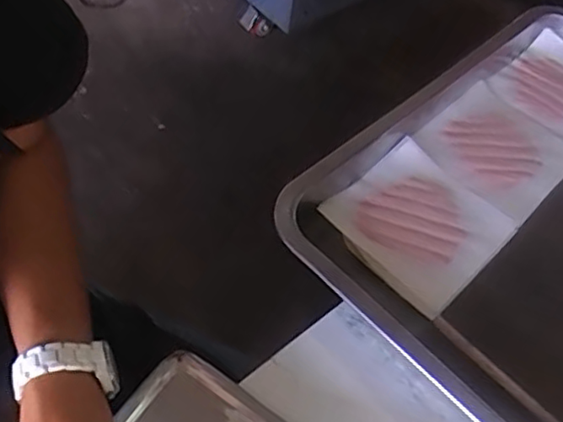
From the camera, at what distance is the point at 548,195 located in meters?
0.474

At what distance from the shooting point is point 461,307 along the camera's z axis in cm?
41.7

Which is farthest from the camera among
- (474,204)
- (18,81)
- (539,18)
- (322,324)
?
(539,18)

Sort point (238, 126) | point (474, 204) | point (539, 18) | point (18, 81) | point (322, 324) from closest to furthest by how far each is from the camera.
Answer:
point (18, 81) < point (322, 324) < point (474, 204) < point (539, 18) < point (238, 126)

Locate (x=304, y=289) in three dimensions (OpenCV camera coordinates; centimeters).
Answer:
(4.5, 15.3, 117.1)

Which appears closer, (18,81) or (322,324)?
(18,81)

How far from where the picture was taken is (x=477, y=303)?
41.9 cm

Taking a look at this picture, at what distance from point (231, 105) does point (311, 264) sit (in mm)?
1334

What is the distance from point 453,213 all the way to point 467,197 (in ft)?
0.067

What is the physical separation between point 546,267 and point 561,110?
16.2 cm

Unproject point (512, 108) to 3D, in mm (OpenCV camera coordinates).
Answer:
(201, -90, 523)

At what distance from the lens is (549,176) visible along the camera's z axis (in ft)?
1.589

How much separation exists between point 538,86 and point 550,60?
0.133 ft

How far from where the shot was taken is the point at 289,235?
1.293ft

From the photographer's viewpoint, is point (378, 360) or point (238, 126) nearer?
point (378, 360)

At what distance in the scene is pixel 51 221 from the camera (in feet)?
1.148

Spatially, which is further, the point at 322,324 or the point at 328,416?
the point at 322,324

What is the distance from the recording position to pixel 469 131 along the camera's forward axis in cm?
50.3

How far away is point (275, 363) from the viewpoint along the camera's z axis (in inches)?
15.30

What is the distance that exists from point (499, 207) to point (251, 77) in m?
1.280

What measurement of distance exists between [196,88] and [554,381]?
1.363 metres

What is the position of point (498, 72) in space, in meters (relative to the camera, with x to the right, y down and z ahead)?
(0.198, -0.127, 0.547)

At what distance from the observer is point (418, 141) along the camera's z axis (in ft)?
1.606
